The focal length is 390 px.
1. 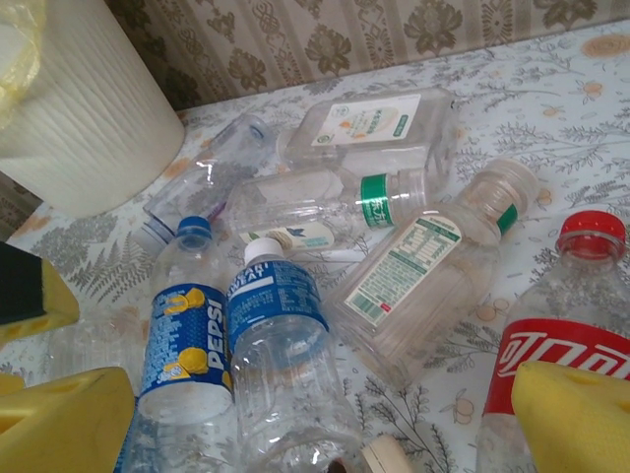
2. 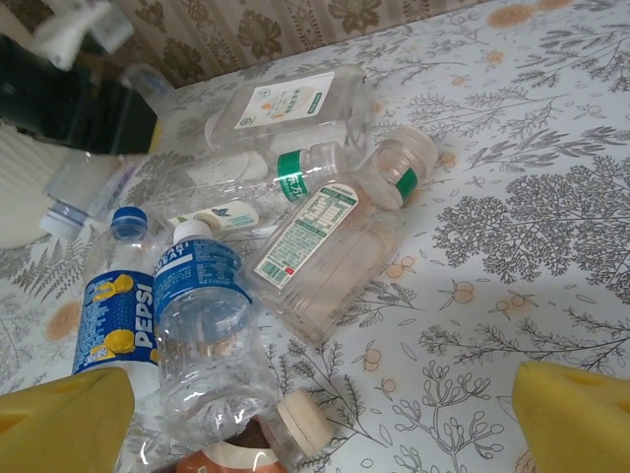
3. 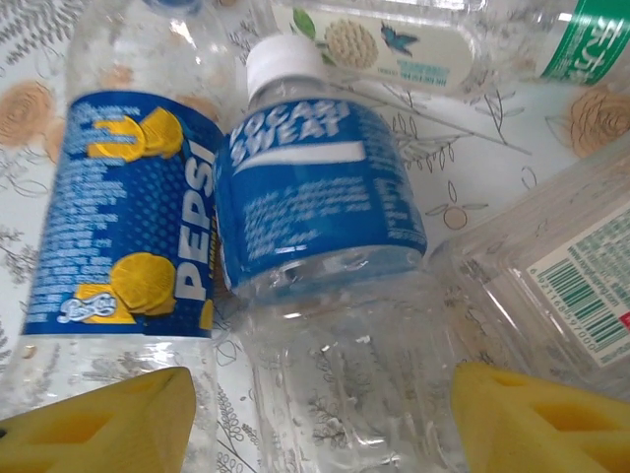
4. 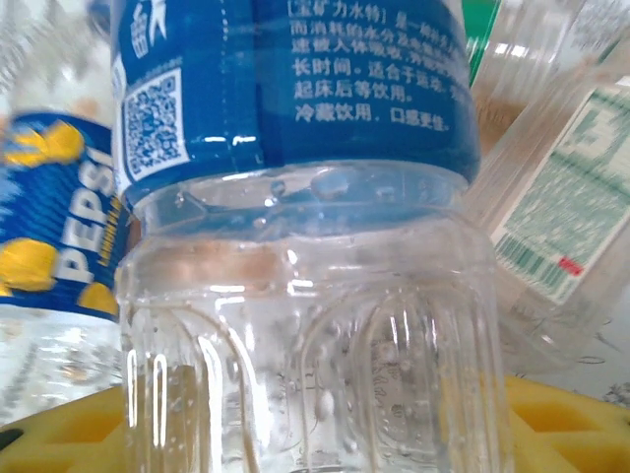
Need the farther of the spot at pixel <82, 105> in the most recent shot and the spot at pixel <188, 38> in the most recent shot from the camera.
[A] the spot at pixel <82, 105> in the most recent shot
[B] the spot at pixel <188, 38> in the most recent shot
[A]
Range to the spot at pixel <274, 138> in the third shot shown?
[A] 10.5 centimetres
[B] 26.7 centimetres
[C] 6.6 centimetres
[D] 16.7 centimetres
[A]
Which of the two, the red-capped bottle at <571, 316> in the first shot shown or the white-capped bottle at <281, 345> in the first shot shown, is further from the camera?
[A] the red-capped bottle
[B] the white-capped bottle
[B]
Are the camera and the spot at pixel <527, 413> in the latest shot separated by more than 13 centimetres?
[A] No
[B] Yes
[A]
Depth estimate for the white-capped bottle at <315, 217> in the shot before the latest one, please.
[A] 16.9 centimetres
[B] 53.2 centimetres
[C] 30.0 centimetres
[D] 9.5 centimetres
[D]
